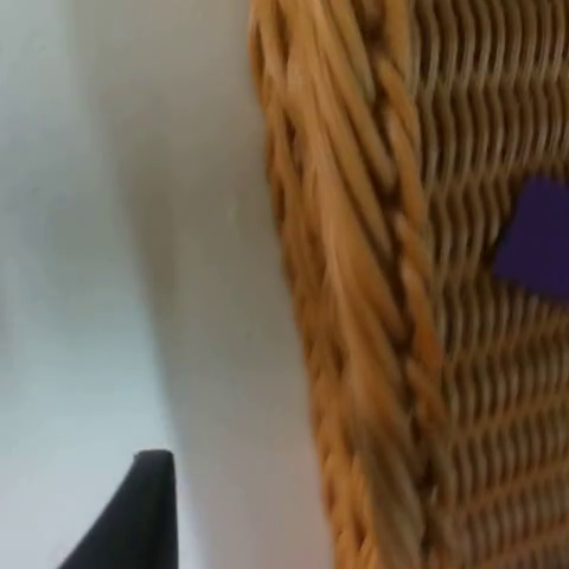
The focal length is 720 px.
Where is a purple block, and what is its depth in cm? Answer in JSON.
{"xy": [534, 251], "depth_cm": 19.7}
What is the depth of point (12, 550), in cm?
16.7
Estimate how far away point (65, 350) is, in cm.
16.4
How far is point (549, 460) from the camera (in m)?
0.220
